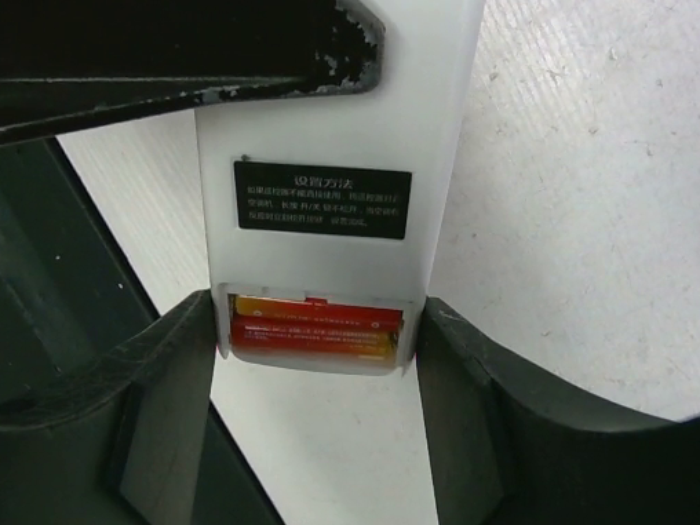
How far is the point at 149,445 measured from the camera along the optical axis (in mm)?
88

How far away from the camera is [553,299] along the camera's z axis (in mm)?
211

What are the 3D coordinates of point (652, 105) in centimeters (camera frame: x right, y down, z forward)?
(10.3, -5.4, 18.6)

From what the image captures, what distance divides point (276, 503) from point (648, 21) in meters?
0.251

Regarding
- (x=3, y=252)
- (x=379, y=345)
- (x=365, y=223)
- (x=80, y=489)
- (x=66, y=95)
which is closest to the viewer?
(x=80, y=489)

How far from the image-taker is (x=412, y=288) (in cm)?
12.8

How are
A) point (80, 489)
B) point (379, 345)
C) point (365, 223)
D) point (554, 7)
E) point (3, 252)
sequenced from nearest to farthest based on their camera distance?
point (80, 489) < point (365, 223) < point (379, 345) < point (554, 7) < point (3, 252)

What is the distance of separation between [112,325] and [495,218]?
18.1cm

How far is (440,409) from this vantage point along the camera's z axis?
11.8 centimetres

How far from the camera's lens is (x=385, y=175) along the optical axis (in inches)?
4.41

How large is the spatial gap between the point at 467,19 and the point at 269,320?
8.1 cm

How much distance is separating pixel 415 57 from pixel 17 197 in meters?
0.224

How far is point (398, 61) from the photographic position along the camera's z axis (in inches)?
3.85

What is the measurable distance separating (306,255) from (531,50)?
0.399 feet

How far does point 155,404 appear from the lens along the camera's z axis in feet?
0.298

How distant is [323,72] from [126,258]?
0.186 meters

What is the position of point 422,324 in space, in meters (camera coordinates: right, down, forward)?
(0.018, 0.015, 0.137)

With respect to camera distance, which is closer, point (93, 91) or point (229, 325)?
point (93, 91)

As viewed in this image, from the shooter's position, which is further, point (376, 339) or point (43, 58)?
point (376, 339)

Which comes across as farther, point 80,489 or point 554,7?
point 554,7

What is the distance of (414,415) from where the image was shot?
0.235m

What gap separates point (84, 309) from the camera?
0.835 ft

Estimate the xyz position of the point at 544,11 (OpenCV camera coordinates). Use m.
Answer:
(0.067, -0.086, 0.185)
